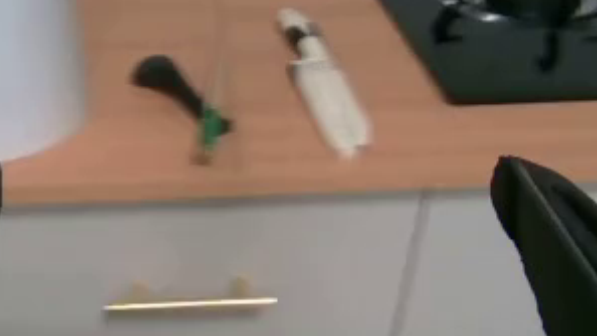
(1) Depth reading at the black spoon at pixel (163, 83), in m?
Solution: 0.49 m.
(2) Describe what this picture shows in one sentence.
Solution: A blurry view of a wooden kitchen counter holding a black utensil-like item with a green part, a pale knife-like object, a large white rounded object and a black stove-like surface, above pale cabinet fronts with a gold bar handle, with a dark gripper part at the right edge.
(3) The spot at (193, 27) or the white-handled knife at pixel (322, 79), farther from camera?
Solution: The spot at (193, 27).
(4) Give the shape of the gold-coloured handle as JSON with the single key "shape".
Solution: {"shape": "long, thin straight bar"}
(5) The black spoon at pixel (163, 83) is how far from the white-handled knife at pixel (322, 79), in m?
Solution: 0.12 m.
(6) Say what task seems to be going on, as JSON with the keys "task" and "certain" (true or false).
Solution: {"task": "possibly handling utensils on a kitchen counter or opening the drawer below it", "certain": false}
